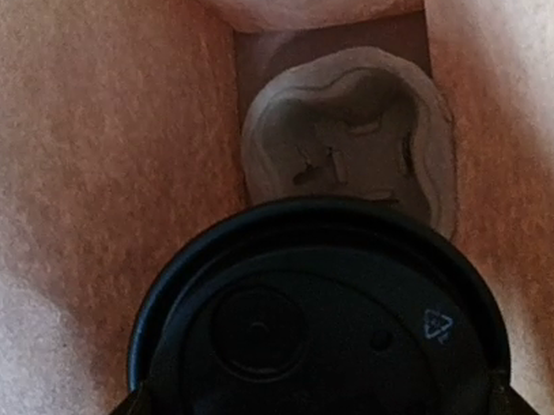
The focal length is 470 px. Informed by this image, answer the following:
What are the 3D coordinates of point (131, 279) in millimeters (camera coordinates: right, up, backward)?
(-43, -21, -132)

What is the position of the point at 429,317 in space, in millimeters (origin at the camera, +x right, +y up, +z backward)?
(28, -20, -81)

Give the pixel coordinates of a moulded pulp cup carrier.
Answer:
(351, 142)

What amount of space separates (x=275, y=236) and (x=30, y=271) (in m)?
0.057

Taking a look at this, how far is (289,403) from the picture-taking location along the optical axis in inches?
3.29

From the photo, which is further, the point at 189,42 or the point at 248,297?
the point at 189,42

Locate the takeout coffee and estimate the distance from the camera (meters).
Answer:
[316, 359], 0.084 meters

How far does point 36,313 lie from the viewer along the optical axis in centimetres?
9.6

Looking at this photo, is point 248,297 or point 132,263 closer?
point 248,297

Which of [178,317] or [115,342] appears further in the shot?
[115,342]

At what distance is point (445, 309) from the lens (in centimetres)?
8.1

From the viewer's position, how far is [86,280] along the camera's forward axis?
0.114 meters

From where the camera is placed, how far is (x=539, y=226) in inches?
4.38

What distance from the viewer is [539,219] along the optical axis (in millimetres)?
111

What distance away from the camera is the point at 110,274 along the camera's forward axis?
0.124 m

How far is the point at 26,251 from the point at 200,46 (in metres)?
0.119

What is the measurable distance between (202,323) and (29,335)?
43 mm

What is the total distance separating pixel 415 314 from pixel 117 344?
0.083 m

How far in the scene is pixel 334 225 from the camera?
9.0 centimetres
